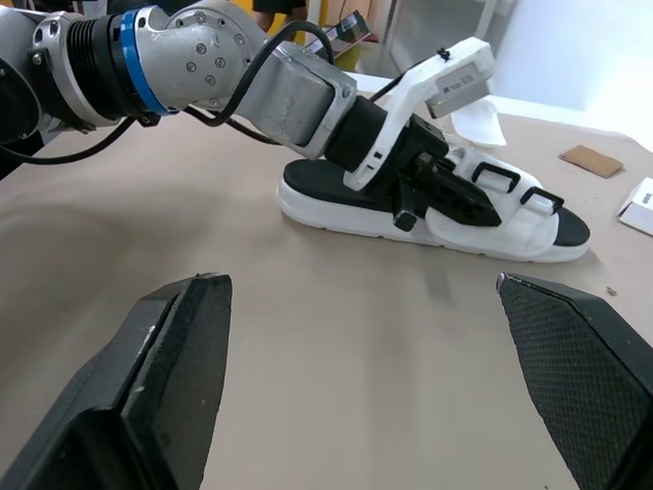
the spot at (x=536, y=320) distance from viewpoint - 86 mm
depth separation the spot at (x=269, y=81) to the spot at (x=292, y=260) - 53 mm
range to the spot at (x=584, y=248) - 336 mm
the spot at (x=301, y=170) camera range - 328 mm
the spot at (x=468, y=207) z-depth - 283 mm
